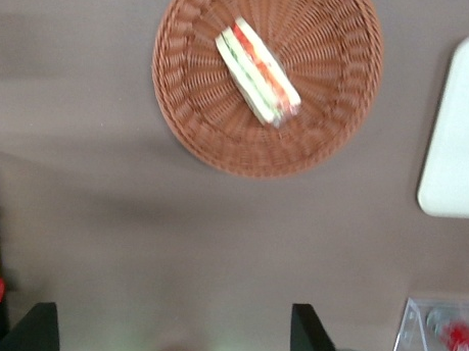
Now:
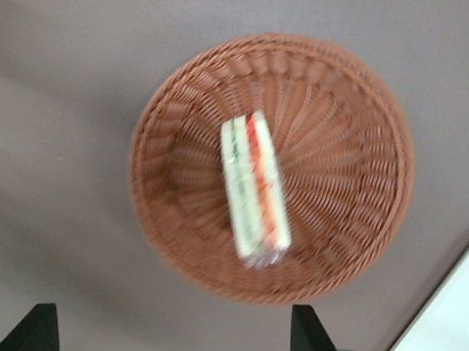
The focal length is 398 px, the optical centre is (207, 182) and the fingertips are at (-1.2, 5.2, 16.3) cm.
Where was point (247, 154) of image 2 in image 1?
[243, 51]
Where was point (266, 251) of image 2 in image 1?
[285, 111]
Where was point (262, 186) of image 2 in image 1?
[263, 67]
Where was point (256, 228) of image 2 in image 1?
[271, 97]
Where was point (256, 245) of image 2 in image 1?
[275, 109]
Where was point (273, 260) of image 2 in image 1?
[293, 115]
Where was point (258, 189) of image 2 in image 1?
[261, 71]
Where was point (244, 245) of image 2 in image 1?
[266, 112]
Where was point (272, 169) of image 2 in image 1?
[266, 54]
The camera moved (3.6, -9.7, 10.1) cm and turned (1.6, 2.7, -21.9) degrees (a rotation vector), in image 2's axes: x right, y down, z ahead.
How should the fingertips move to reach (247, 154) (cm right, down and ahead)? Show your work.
Match in image 1: (243, 51)
Lens distortion: small
Corrected for the turn = (243, 51) rotated by (-1.6, -2.7, 21.9) degrees = (268, 83)
Disparity in y = 83 - 154 = -71 px
Pixels from centre = 83 - 182 = -99 px
Depth = (focal length · move down - pixels from centre · move ahead) / disparity = (398 · (-9.7) - (-99) · 10.1) / (-71) = (-3860.6 - (-999.9)) / (-71) = -2860.7 / (-71) = 40.3 cm
Right of the camera = (x - centre x) · depth / focal length = (247 - 207) · 40.3 / 398 = 4.1 cm
Down from the camera = (y - centre y) · depth / focal length = (154 - 182) · 40.3 / 398 = -2.8 cm
Offset = (right, down, depth) - fingertips = (4.1, -2.8, 40.3) - (-1.2, 5.2, 16.3) = (5.3, -8.0, 24.0) cm
Between the fingers? no
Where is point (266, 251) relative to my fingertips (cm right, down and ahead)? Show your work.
Match in image 1: (285, 111)
Lens distortion: small
Corrected for the turn = (285, 111) rotated by (-1.6, -2.7, 21.9) degrees = (284, 153)
Disparity in y = 153 - 251 = -98 px
Pixels from centre = 153 - 182 = -29 px
Depth = (focal length · move down - pixels from centre · move ahead) / disparity = (398 · (-9.7) - (-29) · 10.1) / (-98) = (-3860.6 - (-292.9)) / (-98) = -3567.7 / (-98) = 36.4 cm
Right of the camera = (x - centre x) · depth / focal length = (266 - 207) · 36.4 / 398 = 5.4 cm
Down from the camera = (y - centre y) · depth / focal length = (251 - 182) · 36.4 / 398 = 6.3 cm
Offset = (right, down, depth) - fingertips = (5.4, 6.3, 36.4) - (-1.2, 5.2, 16.3) = (6.6, 1.1, 20.1) cm
Between the fingers? no
